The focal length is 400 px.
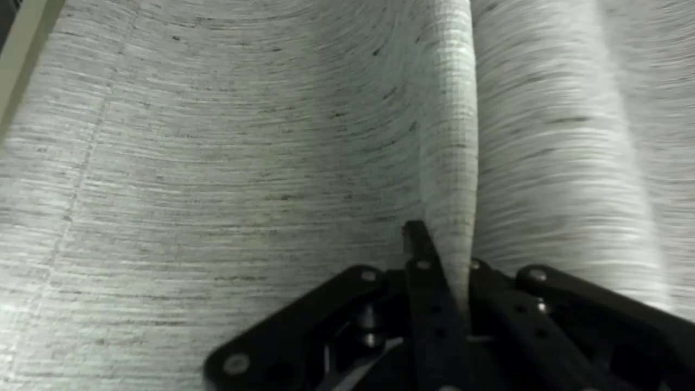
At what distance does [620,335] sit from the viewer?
100 mm

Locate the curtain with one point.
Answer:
(245, 162)

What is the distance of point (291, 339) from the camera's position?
0.093 meters
